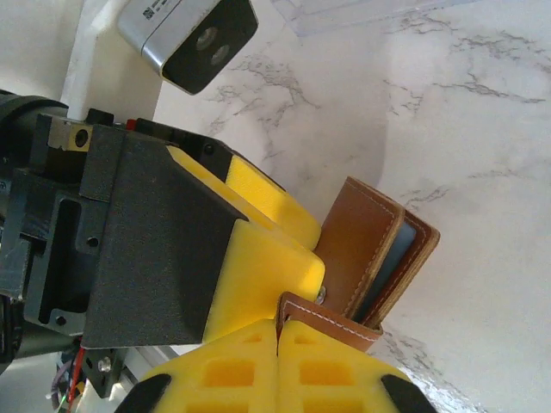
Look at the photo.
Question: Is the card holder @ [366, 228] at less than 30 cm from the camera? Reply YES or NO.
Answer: YES.

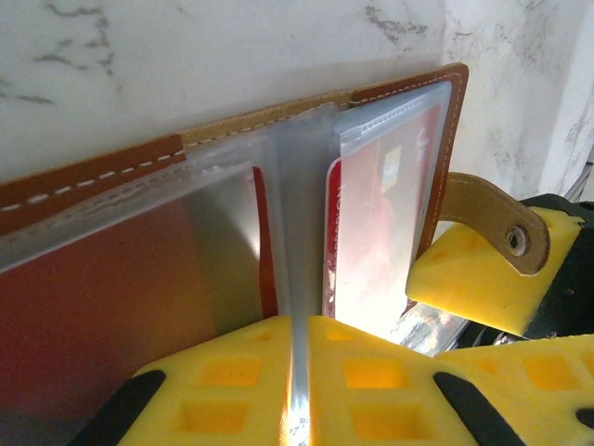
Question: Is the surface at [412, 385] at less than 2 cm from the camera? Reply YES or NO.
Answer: NO.

